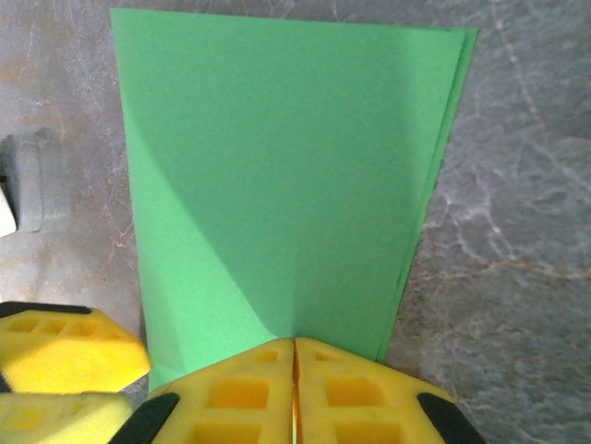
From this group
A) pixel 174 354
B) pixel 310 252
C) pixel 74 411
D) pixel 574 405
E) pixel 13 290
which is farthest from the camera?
pixel 13 290

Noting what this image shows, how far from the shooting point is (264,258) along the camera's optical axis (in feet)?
0.302

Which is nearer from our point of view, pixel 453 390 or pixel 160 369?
pixel 453 390

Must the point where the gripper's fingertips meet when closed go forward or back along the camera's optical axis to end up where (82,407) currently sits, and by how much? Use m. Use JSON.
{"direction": "forward", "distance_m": 0.024}

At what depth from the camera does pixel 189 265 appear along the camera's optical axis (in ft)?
0.387

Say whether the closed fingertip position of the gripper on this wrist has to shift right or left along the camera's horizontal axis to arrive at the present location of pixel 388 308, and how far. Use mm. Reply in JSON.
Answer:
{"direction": "right", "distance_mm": 17}

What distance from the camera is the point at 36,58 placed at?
0.611ft

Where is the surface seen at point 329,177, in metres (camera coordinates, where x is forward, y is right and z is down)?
(0.073, 0.006, -0.008)

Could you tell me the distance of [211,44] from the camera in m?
0.089

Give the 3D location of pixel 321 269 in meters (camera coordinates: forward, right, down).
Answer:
(0.080, 0.005, 0.011)

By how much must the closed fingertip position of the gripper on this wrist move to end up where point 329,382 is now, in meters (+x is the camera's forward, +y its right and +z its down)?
(-0.024, 0.005, -0.004)

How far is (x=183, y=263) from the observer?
12.1cm

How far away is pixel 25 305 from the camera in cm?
16.1

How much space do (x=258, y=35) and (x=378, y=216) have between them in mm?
47

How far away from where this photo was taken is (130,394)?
0.641 feet

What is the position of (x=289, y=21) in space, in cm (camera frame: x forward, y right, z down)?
(7.3, -0.2, -4.0)

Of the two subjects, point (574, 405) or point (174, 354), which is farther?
point (174, 354)

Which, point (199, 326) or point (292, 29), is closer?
point (292, 29)

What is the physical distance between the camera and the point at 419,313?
68 millimetres

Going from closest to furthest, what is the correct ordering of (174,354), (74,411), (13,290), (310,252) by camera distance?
(310,252) → (74,411) → (174,354) → (13,290)

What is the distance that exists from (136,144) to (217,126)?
5.0cm

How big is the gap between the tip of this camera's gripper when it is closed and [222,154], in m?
0.056

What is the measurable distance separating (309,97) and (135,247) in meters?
0.111

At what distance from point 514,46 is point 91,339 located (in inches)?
6.66

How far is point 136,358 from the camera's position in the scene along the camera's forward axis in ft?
0.505

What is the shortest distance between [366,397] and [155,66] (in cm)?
10.5
